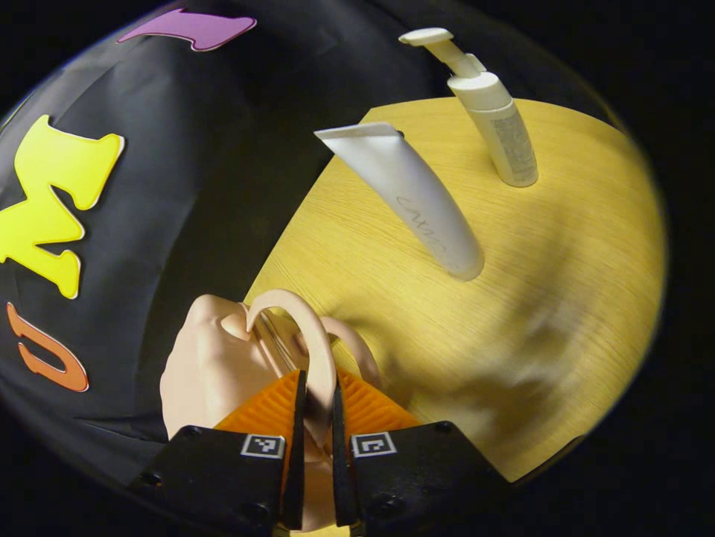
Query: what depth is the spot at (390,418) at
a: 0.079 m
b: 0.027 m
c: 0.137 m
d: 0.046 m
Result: a
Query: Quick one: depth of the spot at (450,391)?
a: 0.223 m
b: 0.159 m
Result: b
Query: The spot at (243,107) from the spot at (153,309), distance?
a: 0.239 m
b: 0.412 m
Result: b
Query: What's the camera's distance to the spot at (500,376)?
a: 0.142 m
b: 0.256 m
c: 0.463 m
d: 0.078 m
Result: a
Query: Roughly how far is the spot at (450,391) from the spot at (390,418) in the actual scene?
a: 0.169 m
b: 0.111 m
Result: b
